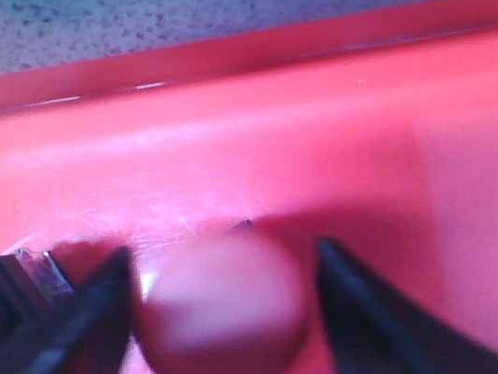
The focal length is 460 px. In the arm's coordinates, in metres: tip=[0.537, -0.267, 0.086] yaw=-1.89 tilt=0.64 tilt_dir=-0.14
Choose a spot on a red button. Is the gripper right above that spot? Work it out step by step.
Red button: at (222, 306)
Going straight down, the gripper lands at: (230, 277)
Gap right in the picture: about 0.001 m
Gap up in the picture: about -0.006 m
Picture right, in the arm's axes = (cos(yaw), sin(yaw)) = (cos(-1.89), sin(-1.89)) = (-0.314, -0.949)
Picture up, in the arm's axes = (-sin(yaw), cos(yaw)) = (0.949, -0.314)
Move = gap right * picture right + gap up * picture up = 0.001 * (-0.314, -0.949) + (-0.006) * (0.949, -0.314) = (-0.006, 0.001) m
Goal = tip + move = (0.537, -0.267) + (-0.006, 0.001) = (0.531, -0.266) m
Distance to move = sqrt((-0.006)^2 + 0.001^2) = 0.006 m
Lined up (within 0.02 m)? 0.006 < 0.02, so yes
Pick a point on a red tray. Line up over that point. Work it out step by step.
Red tray: at (299, 145)
Going straight down, the gripper lands at: (230, 277)
Gap right in the picture: about 0.021 m
Gap up in the picture: about 0.047 m
Picture right, in the arm's axes = (cos(yaw), sin(yaw)) = (cos(-1.89), sin(-1.89)) = (-0.314, -0.949)
Picture up, in the arm's axes = (-sin(yaw), cos(yaw)) = (0.949, -0.314)
Move = gap right * picture right + gap up * picture up = 0.021 * (-0.314, -0.949) + 0.047 * (0.949, -0.314) = (0.038, -0.035) m
Goal = tip + move = (0.537, -0.267) + (0.038, -0.035) = (0.575, -0.302) m
Distance to move = sqrt(0.038^2 + (-0.035)^2) = 0.052 m
Lined up already (within 0.02 m)? 0.052 >= 0.02, so no
